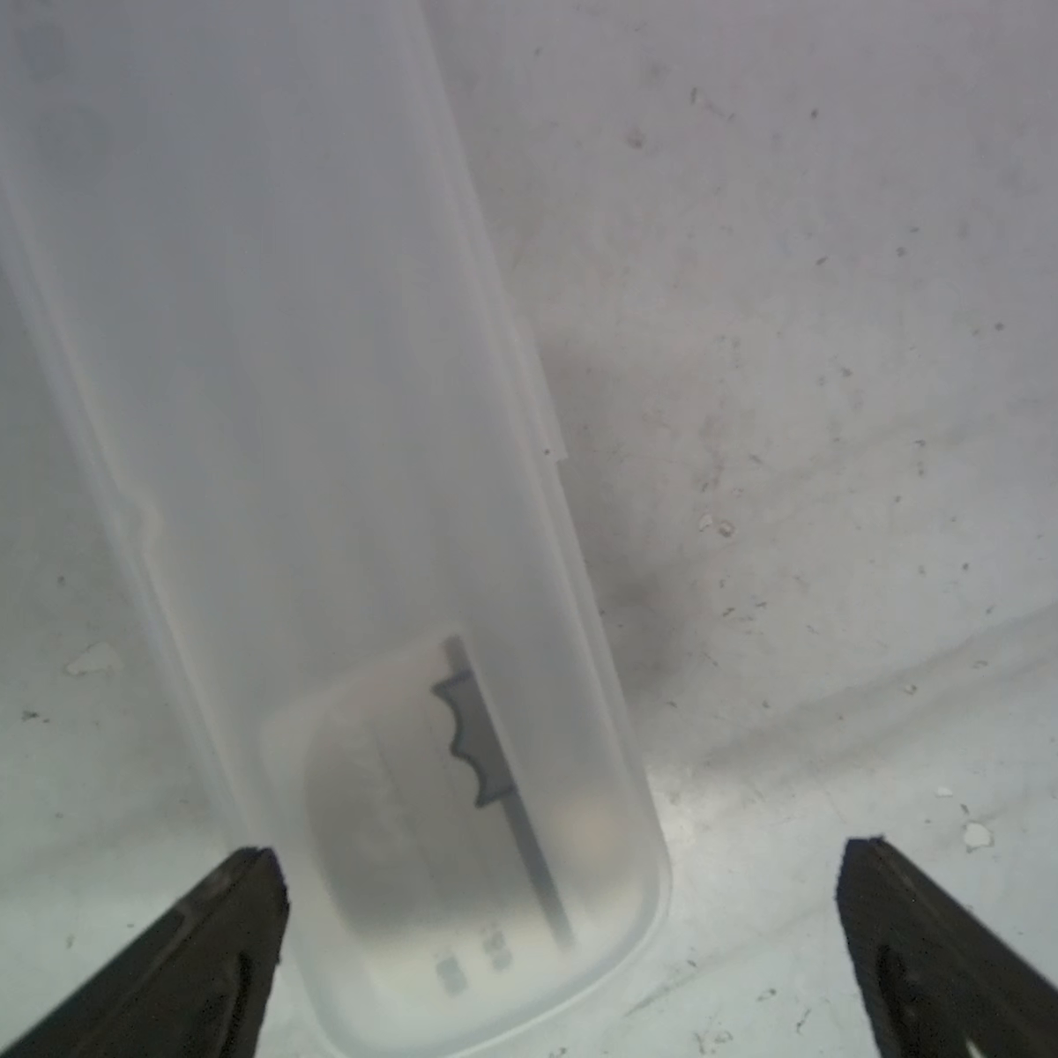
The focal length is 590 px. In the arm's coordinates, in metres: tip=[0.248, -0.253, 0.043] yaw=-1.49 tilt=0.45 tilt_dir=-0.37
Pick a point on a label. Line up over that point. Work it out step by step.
Label: pixel (401, 825)
Spot straight below the gripper: (512, 788)
Offset right in the picture ~ -0.022 m
Offset up in the picture ~ -0.005 m
Picture right, in the arm's axes = (cos(yaw), sin(yaw)) = (cos(-1.49), sin(-1.49)) = (0.081, -0.997)
Picture up, in the arm's axes = (-sin(yaw), cos(yaw)) = (0.997, 0.081)
Move = offset right * picture right + offset up * picture up = -0.022 * (0.081, -0.997) + (-0.005) * (0.997, 0.081) = (-0.007, 0.022) m
New position = tip + move = (0.248, -0.253) + (-0.007, 0.022) = (0.241, -0.231) m
Distance to move = sqrt((-0.007)**2 + 0.022**2) = 0.023 m
Lined up already (within 0.02 m)? 0.023 >= 0.02, so no
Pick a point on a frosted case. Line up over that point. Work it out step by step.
Frosted case: pixel (310, 459)
Spot straight below the gripper: (512, 788)
Offset right in the picture ~ -0.037 m
Offset up in the picture ~ 0.062 m
Picture right, in the arm's axes = (cos(yaw), sin(yaw)) = (cos(-1.49), sin(-1.49)) = (0.081, -0.997)
Picture up, in the arm's axes = (-sin(yaw), cos(yaw)) = (0.997, 0.081)
Move = offset right * picture right + offset up * picture up = -0.037 * (0.081, -0.997) + 0.062 * (0.997, 0.081) = (0.059, 0.042) m
New position = tip + move = (0.248, -0.253) + (0.059, 0.042) = (0.307, -0.211) m
Distance to move = sqrt(0.059**2 + 0.042**2) = 0.072 m
Lined up already (within 0.02 m)? 0.072 >= 0.02, so no
